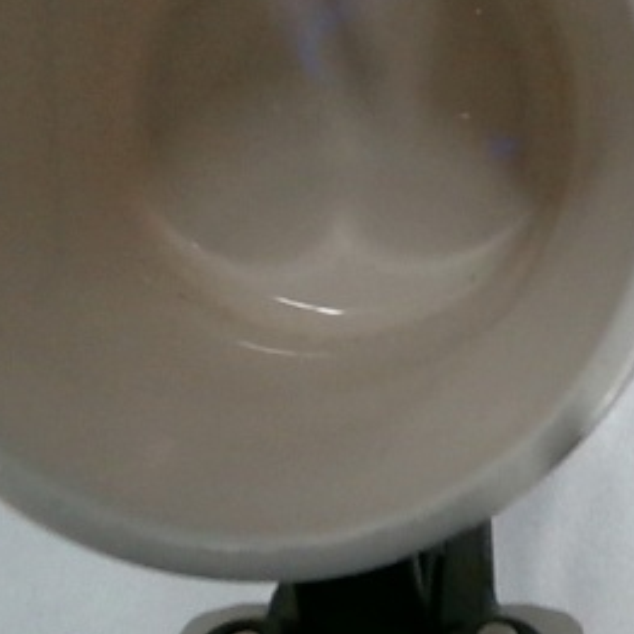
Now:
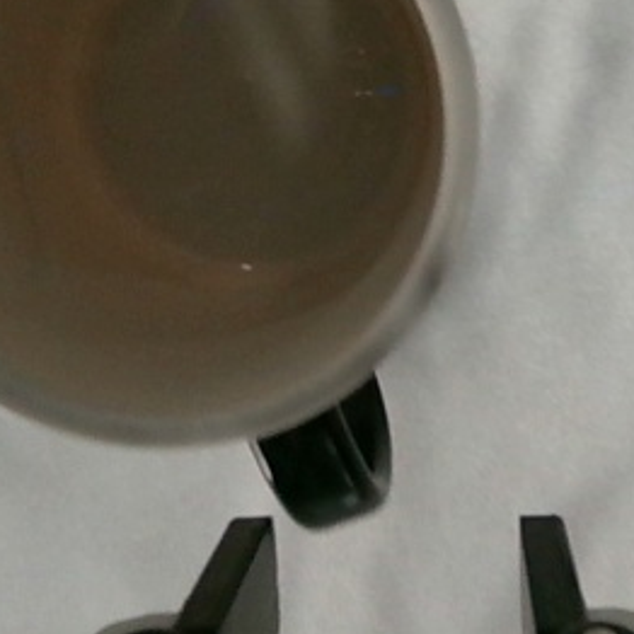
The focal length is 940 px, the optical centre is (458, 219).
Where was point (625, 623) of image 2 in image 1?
on the gripper
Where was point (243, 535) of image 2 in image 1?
on the gripper
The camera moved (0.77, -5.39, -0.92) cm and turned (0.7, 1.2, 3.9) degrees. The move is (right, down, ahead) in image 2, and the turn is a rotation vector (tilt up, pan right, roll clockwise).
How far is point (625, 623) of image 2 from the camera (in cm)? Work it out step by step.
In image 1: it moves with the camera, so can't triangulate
Depth by eye: about 12.0 cm
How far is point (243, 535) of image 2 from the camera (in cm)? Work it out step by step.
In image 1: it moves with the camera, so can't triangulate
Depth by eye: about 14.9 cm
